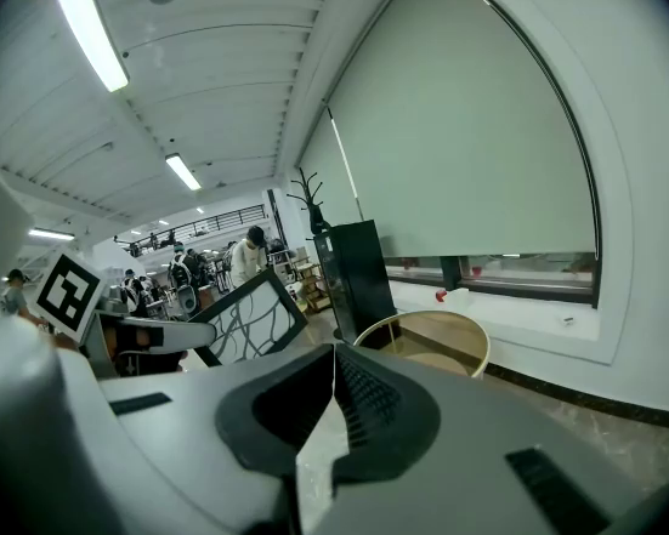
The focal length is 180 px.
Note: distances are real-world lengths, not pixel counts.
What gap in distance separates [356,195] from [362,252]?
802 mm

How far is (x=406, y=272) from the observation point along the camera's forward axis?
1793 millimetres

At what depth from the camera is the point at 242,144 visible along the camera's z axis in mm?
2432

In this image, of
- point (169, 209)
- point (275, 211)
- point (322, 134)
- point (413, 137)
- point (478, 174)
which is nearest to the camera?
point (478, 174)

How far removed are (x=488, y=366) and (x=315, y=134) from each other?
3042mm

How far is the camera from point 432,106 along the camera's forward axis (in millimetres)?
770

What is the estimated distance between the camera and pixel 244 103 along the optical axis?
63.63 inches

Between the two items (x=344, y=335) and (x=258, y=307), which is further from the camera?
(x=344, y=335)

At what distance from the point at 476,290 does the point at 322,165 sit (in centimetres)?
229.6

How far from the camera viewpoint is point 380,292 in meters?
1.434

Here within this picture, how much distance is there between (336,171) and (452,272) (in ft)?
5.453

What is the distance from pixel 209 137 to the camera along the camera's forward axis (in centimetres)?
194.5

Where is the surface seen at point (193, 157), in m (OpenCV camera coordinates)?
(-2.234, -1.704, 2.180)

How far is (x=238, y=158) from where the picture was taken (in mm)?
2779

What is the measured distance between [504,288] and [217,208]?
20.647 ft

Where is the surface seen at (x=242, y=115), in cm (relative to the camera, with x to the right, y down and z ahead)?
(-122.5, -196.8, 180.8)

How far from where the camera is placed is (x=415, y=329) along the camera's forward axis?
1140 millimetres

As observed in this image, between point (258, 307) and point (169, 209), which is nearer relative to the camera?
point (258, 307)

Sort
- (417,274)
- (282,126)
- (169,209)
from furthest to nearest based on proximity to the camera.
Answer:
(169,209), (282,126), (417,274)

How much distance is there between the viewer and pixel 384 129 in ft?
3.835

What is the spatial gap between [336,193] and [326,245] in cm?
110.3

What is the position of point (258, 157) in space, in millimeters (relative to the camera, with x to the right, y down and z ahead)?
(-1460, -2074, 2981)

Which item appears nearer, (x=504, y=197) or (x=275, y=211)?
(x=504, y=197)
